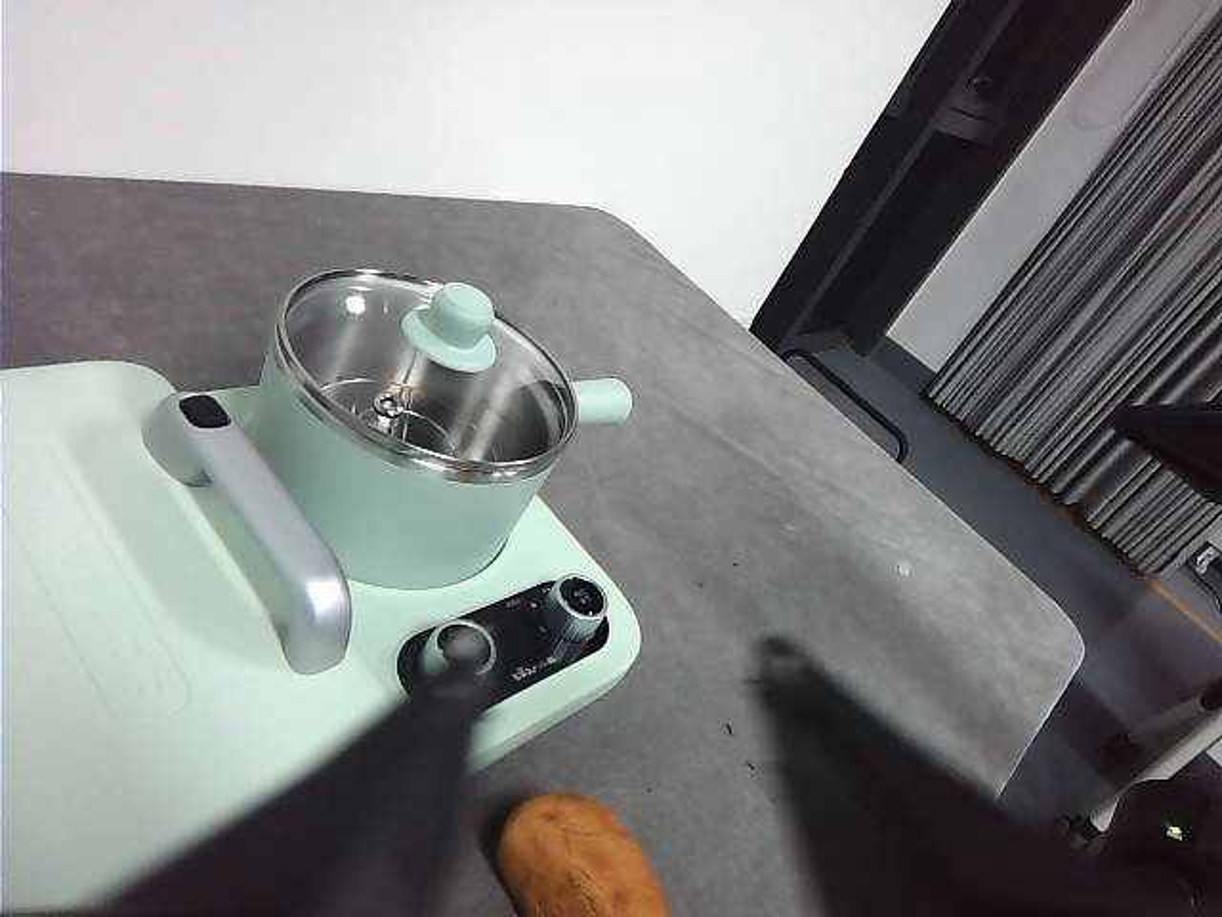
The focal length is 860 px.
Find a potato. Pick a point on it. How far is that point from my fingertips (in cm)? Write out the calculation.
Where the fingertips would meet: pixel (632, 667), depth ≈ 12.3 cm
Potato: pixel (579, 860), depth ≈ 39.4 cm
Ahead = object depth − fingertip depth = 39.4 − 12.3 = 27.1 cm
Right of the fingertips ≈ -2.2 cm
Down from the fingertips ≈ 15.2 cm
Straight-line distance = √(ahead² + right² + down²) = √(27.1² + (-2.2)² + 15.2²) = 31.1 cm
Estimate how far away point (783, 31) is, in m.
1.153
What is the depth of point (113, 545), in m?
0.350
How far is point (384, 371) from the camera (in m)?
0.481
